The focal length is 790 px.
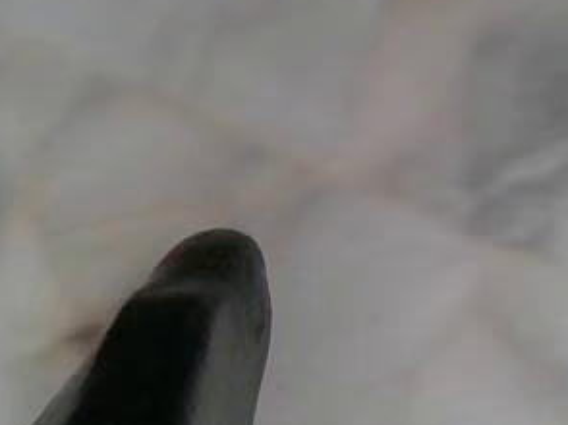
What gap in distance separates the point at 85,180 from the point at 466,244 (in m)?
0.37

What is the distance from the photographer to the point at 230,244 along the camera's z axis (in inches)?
4.07

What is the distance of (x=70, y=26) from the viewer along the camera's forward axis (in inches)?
31.35

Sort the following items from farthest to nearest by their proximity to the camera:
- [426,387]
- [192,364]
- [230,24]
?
[230,24]
[426,387]
[192,364]

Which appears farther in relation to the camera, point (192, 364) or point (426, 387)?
point (426, 387)

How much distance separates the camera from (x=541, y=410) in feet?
1.91

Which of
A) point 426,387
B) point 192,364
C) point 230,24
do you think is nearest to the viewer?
point 192,364

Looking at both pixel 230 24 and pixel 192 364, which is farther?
pixel 230 24

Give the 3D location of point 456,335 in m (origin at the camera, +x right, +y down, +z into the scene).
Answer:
(0.139, 0.099, 0.615)

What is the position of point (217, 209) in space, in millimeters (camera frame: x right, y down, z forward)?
(-60, -2, 733)

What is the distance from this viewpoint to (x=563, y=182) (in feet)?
2.06

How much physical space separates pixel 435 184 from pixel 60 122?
0.37 metres

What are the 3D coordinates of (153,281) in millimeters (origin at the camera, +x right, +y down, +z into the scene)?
(-14, 8, 89)

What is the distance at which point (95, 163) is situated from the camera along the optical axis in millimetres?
774

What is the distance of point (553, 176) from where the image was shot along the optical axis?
0.63 meters

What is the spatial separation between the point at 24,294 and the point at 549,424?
49.5cm

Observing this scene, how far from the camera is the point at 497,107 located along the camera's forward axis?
0.67 metres

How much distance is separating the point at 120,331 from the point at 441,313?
0.57 meters

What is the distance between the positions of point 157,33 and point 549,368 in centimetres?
48.2

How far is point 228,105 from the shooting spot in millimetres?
754

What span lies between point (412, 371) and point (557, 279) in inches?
5.42

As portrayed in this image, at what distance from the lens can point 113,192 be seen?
766 millimetres
